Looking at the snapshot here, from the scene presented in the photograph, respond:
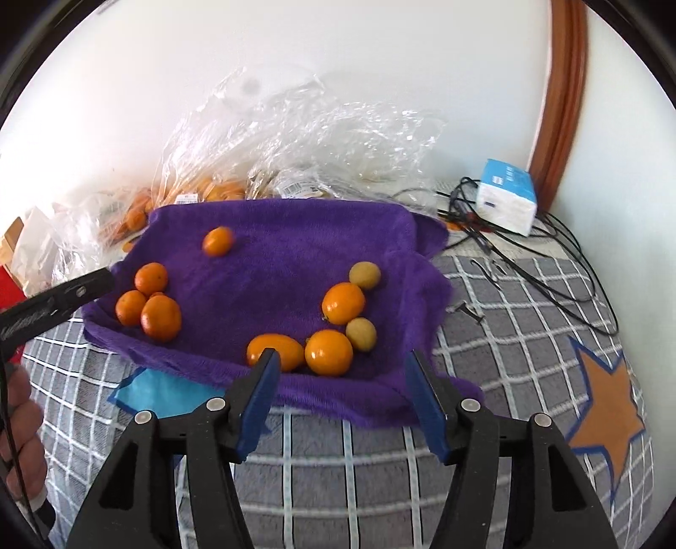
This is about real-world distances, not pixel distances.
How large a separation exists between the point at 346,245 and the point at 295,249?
0.06 metres

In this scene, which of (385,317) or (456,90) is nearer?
(385,317)

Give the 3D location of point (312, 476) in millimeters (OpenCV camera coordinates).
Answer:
(-21, 127, 142)

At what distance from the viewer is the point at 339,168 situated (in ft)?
1.06

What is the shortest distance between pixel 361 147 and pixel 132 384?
39.1 centimetres

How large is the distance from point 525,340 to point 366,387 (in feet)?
0.54

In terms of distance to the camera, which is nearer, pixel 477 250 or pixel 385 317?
pixel 385 317

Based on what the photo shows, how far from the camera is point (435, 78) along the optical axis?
29.2cm

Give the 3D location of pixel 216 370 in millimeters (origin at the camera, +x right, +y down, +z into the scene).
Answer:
(-88, 58, 158)

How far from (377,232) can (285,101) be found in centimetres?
24.4

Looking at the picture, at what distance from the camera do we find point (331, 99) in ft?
0.99

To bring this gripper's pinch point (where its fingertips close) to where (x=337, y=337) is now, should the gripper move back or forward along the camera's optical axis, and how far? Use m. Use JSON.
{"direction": "forward", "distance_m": 0.053}

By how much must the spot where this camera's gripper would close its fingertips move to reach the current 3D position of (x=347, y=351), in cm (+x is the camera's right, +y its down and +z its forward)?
(0.2, 0.9, 5.0)

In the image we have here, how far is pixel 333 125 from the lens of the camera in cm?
29.6

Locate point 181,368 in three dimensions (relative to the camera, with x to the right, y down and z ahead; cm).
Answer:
(-12.5, 6.3, 16.6)

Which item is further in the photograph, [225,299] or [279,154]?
[279,154]

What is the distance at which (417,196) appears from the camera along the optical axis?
329 millimetres

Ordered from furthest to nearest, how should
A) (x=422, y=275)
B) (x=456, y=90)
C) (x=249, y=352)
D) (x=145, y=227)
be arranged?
(x=145, y=227)
(x=456, y=90)
(x=422, y=275)
(x=249, y=352)

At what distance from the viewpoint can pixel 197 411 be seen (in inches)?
2.59

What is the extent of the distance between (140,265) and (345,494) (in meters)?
0.32

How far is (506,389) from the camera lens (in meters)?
0.16

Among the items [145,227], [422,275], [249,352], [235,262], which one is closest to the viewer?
[249,352]

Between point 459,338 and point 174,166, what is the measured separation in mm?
458

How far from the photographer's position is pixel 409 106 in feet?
1.09

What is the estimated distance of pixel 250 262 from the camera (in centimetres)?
26.7

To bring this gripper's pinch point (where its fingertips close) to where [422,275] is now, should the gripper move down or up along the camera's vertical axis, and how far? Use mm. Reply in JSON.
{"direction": "up", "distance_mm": 46}

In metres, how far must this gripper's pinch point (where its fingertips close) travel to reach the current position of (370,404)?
0.04
